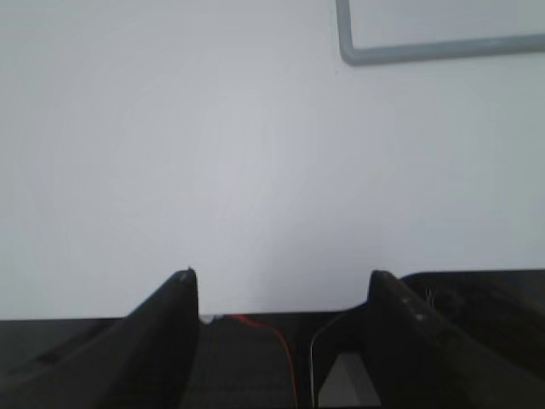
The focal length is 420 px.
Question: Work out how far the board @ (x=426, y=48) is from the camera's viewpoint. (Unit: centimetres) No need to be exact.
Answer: 30 cm.

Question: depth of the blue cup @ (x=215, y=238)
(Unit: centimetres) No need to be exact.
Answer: Not visible.

